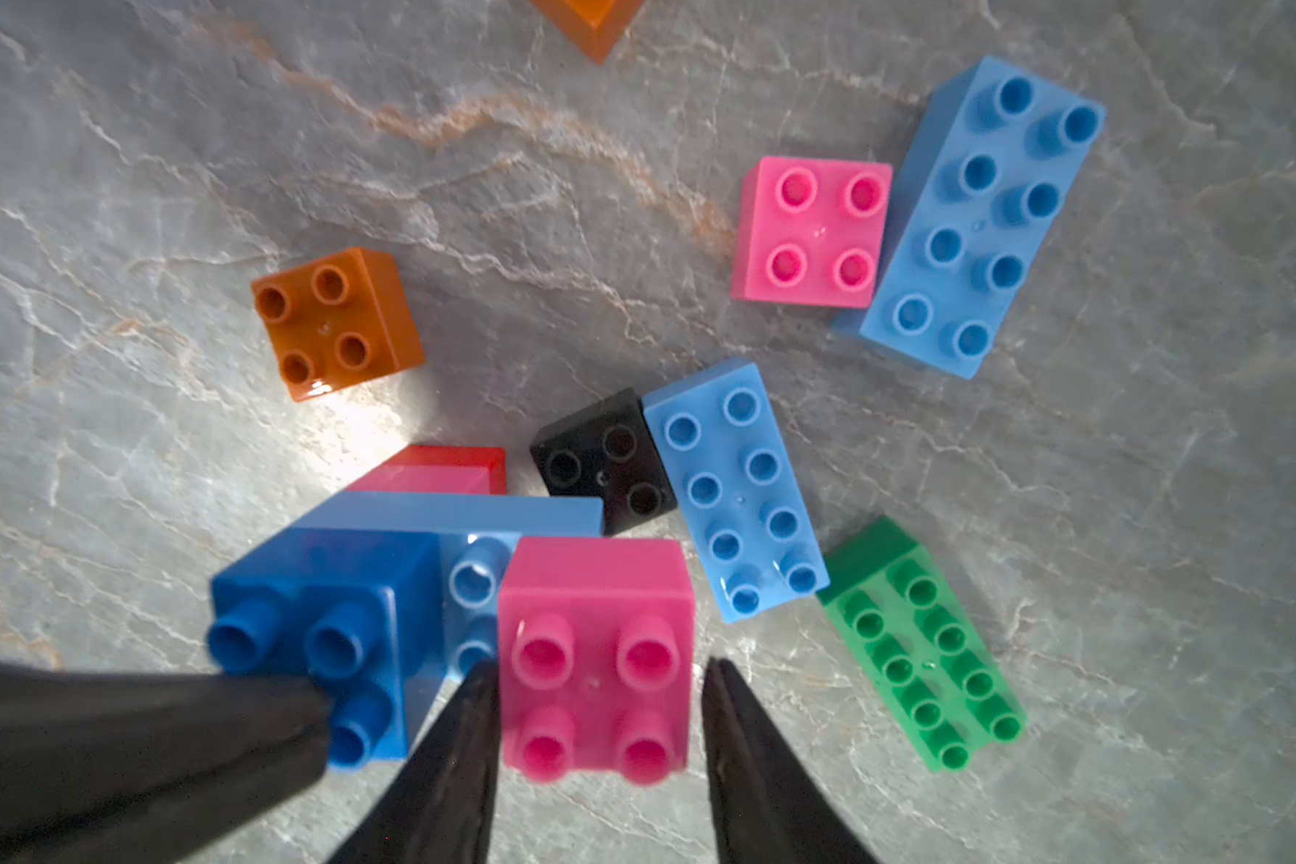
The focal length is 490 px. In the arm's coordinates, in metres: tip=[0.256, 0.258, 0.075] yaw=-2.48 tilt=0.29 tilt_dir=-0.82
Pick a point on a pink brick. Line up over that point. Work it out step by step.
Pink brick: at (596, 609)
Going straight down, the gripper lands at: (601, 693)
Gap right in the image ≈ 0.000 m
Gap up in the image ≈ 0.024 m
Image right, in the arm's axes = (cos(yaw), sin(yaw)) = (cos(-2.48), sin(-2.48)) = (-0.789, -0.614)
Image up, in the arm's axes = (-sin(yaw), cos(yaw)) = (0.614, -0.789)
Move = gap right × image right + gap up × image up = 0.000 × (-0.789, -0.614) + 0.024 × (0.614, -0.789) = (0.015, -0.019) m
Target = tip + move = (0.256, 0.258) + (0.015, -0.019) = (0.271, 0.239) m
Length of the move = √(0.015² + (-0.019)²) = 0.024 m
Lined up to begin with (within 0.02 m)? 0.024 ≥ 0.02, so no
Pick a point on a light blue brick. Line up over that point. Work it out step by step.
Light blue brick: at (1006, 134)
Going straight down, the gripper lands at: (601, 693)
Gap right in the image ≈ 0.093 m
Gap up in the image ≈ 0.106 m
Image right, in the arm's axes = (cos(yaw), sin(yaw)) = (cos(-2.48), sin(-2.48)) = (-0.789, -0.614)
Image up, in the arm's axes = (-sin(yaw), cos(yaw)) = (0.614, -0.789)
Move = gap right × image right + gap up × image up = 0.093 × (-0.789, -0.614) + 0.106 × (0.614, -0.789) = (-0.008, -0.141) m
Target = tip + move = (0.256, 0.258) + (-0.008, -0.141) = (0.248, 0.117) m
Length of the move = √((-0.008)² + (-0.141)²) = 0.141 m
Lined up to begin with (within 0.02 m)? 0.141 ≥ 0.02, so no
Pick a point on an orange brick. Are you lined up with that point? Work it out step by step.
Orange brick: at (333, 307)
Going straight down, the gripper lands at: (601, 693)
Gap right in the image ≈ -0.071 m
Gap up in the image ≈ 0.068 m
Image right, in the arm's axes = (cos(yaw), sin(yaw)) = (cos(-2.48), sin(-2.48)) = (-0.789, -0.614)
Image up, in the arm's axes = (-sin(yaw), cos(yaw)) = (0.614, -0.789)
Move = gap right × image right + gap up × image up = -0.071 × (-0.789, -0.614) + 0.068 × (0.614, -0.789) = (0.098, -0.010) m
Target = tip + move = (0.256, 0.258) + (0.098, -0.010) = (0.354, 0.248) m
Length of the move = √(0.098² + (-0.010)²) = 0.099 m
Lined up (within 0.02 m)? 0.099 ≥ 0.02, so no
